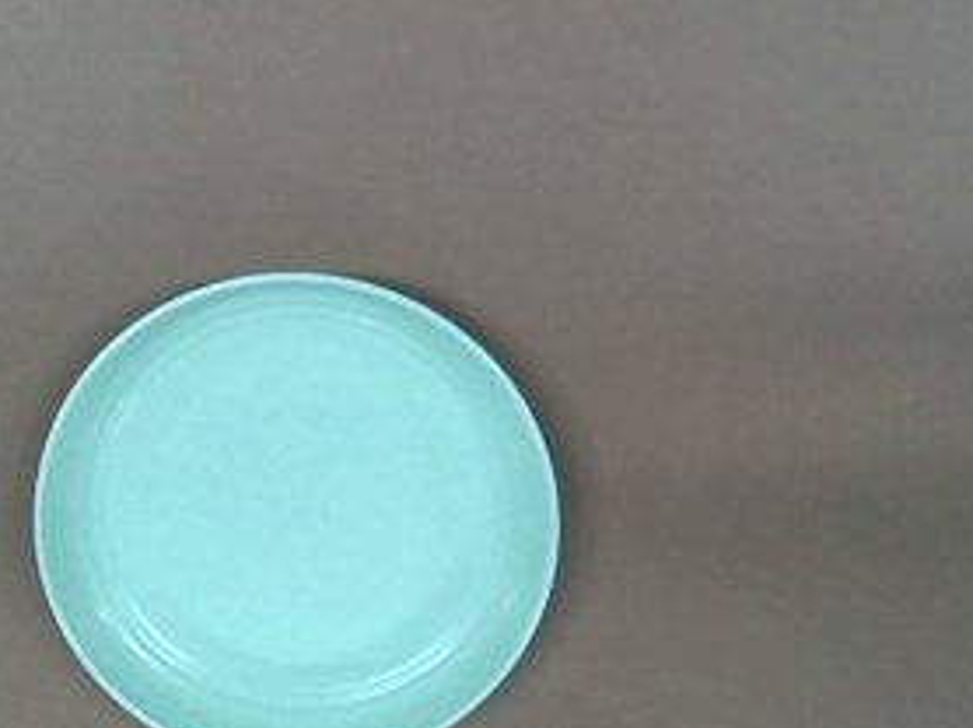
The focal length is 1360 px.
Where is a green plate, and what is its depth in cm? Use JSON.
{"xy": [302, 523], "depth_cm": 53.4}
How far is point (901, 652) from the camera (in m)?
0.545
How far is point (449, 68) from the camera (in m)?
0.501
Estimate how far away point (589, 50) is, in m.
0.500
